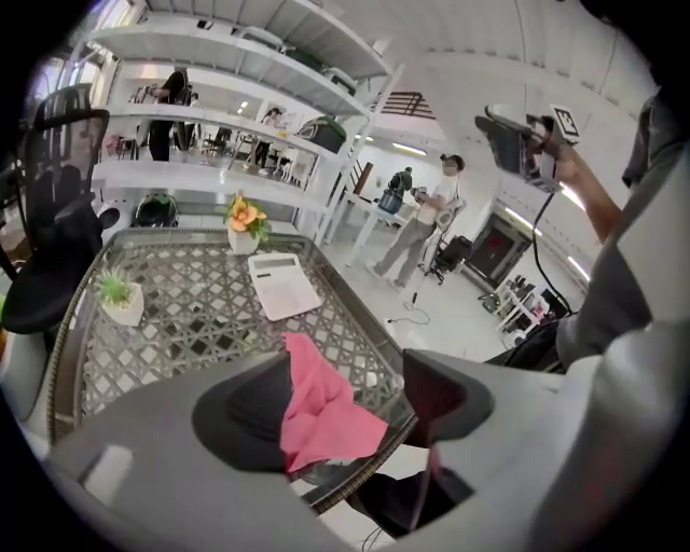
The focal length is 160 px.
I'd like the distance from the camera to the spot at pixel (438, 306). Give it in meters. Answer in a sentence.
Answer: I'd estimate 2.28 m.
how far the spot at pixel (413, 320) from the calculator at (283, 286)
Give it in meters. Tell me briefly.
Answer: 1.77 m or so.
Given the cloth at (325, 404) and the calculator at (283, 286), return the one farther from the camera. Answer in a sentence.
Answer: The more distant is the calculator.
